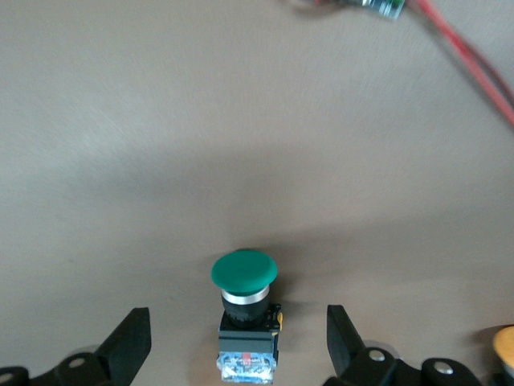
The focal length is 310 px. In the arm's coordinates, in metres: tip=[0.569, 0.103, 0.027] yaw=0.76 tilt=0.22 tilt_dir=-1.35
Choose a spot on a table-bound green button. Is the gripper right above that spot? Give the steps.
Table-bound green button: at (244, 274)
Where the gripper would land: (242, 303)
Error right in the picture ≈ 0.000 m
Error up in the picture ≈ 0.013 m
Picture right, in the arm's axes = (cos(yaw), sin(yaw)) = (cos(0.76), sin(0.76)) = (0.725, 0.689)
Picture up, in the arm's axes = (-sin(yaw), cos(yaw)) = (-0.689, 0.725)
Move = error right × picture right + error up × picture up = 0.000 × (0.725, 0.689) + 0.013 × (-0.689, 0.725) = (-0.009, 0.009) m
Goal = tip + move = (0.569, 0.103) + (-0.009, 0.009) = (0.560, 0.112) m
Distance to move = √((-0.009)² + 0.009²) = 0.013 m
Lined up (within 0.02 m)? 0.013 < 0.02, so yes
